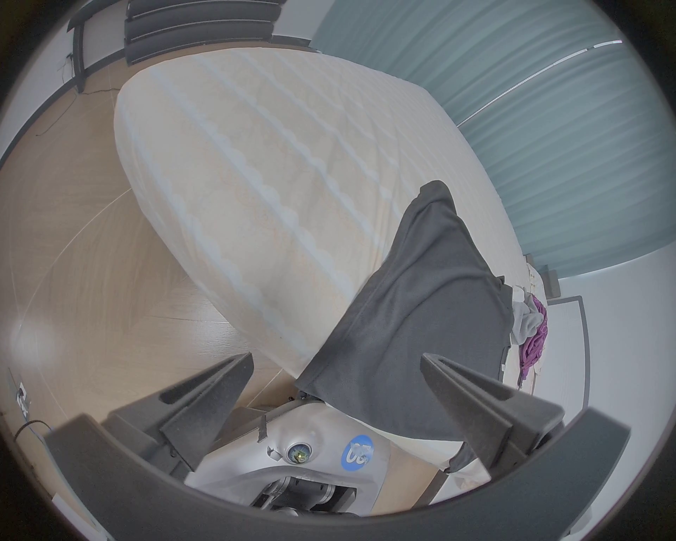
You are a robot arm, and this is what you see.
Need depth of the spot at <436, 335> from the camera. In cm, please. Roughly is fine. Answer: around 24cm
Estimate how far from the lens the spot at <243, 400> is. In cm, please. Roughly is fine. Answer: around 43cm
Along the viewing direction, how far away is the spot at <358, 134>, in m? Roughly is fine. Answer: around 0.26m
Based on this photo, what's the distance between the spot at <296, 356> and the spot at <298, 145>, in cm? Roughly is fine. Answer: around 24cm
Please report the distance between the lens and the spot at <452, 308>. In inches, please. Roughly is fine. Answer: around 11in
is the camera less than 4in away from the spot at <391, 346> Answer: no
